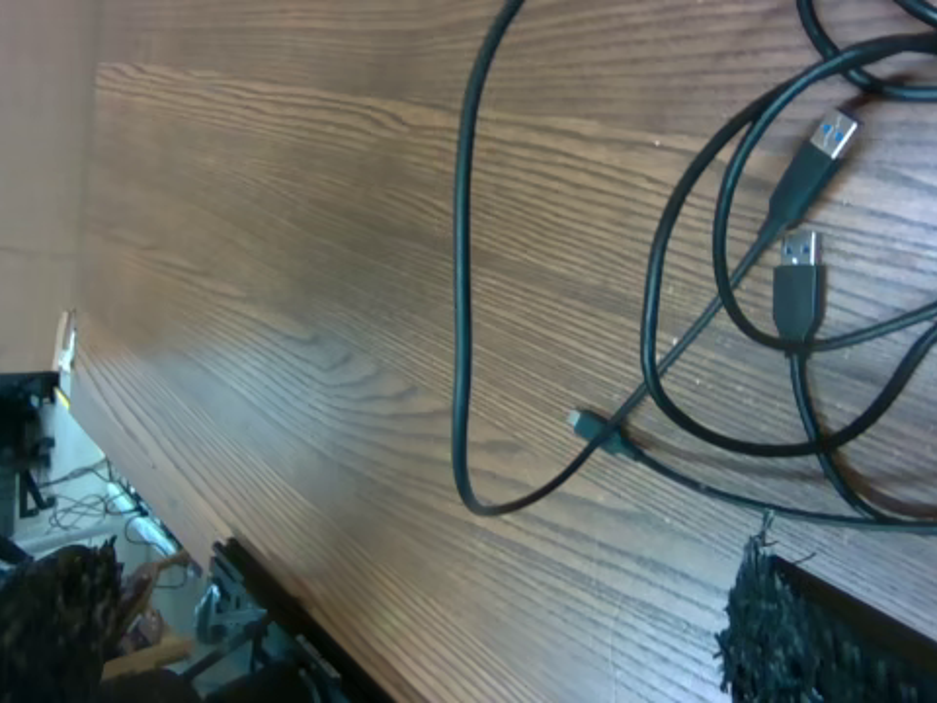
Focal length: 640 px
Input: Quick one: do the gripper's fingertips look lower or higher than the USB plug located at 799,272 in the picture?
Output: Lower.
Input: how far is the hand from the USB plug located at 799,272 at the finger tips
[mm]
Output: 209 millimeters.
